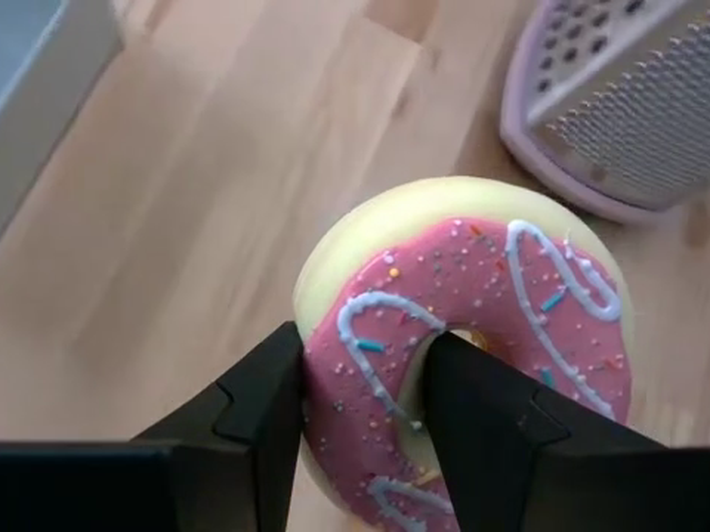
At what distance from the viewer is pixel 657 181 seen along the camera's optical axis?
27.3 cm

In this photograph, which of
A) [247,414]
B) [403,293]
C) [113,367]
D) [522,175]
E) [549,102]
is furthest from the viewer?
[522,175]

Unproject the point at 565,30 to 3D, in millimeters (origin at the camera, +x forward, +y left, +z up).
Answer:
(270, -114, 129)

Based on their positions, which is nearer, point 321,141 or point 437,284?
point 437,284

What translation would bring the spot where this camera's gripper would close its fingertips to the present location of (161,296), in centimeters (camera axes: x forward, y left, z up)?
(13.6, 10.4, 0.4)

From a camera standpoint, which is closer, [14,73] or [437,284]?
[437,284]

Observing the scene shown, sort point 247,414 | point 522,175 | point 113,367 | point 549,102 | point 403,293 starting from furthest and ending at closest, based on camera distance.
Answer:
point 522,175 → point 549,102 → point 113,367 → point 403,293 → point 247,414

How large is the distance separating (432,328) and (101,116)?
251mm

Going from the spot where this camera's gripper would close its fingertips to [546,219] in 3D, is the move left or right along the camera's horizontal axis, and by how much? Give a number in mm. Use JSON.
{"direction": "right", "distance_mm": 37}

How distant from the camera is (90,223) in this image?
247 millimetres

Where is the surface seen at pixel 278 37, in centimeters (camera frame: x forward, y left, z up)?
(29.8, 4.8, 14.4)

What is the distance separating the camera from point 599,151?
26.8 centimetres

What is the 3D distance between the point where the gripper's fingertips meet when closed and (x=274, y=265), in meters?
0.161

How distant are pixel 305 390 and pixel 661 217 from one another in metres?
0.311

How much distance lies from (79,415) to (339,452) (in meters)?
0.187

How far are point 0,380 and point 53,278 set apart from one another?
0.181ft

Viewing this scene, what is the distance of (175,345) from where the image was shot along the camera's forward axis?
241 mm

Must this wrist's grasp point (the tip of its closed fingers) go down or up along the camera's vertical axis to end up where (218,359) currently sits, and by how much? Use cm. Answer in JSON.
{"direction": "down", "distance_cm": 2.9}

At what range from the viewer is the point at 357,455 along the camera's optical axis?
0.313 feet

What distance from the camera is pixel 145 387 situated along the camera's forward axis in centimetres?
23.3

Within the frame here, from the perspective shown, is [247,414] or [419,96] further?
[419,96]

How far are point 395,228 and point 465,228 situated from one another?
0.042 feet

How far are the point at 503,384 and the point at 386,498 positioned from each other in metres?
0.042

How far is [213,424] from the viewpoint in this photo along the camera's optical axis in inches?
2.42

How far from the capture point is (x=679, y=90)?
0.735 feet

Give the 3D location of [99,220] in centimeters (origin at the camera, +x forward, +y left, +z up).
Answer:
(24.8, 13.8, 2.4)

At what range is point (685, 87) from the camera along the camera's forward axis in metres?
0.223
